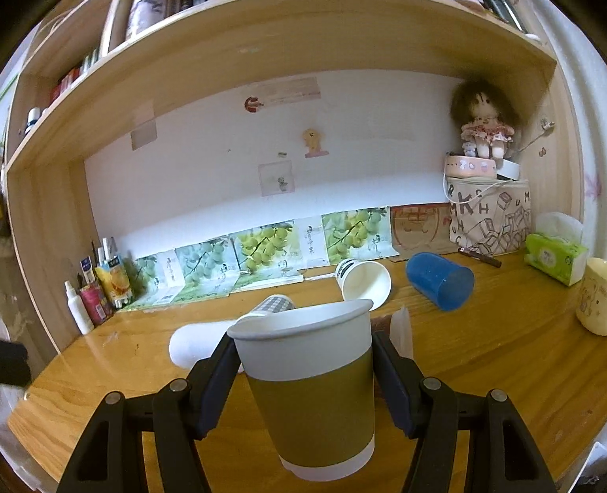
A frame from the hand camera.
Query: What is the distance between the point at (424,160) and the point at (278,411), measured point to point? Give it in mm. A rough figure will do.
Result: Just about 571 millimeters.
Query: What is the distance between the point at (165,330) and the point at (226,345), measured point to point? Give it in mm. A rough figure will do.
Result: Just about 360 millimeters.
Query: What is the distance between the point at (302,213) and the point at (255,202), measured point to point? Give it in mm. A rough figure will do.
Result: Just about 106 millimeters.
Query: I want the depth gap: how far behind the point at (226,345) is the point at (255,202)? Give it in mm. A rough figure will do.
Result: About 425 millimeters.
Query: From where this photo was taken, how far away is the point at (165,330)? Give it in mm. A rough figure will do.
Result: I'd say 367 millimeters.
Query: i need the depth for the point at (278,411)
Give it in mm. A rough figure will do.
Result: 81 millimeters, roughly.
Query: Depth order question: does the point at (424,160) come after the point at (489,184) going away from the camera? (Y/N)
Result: Y
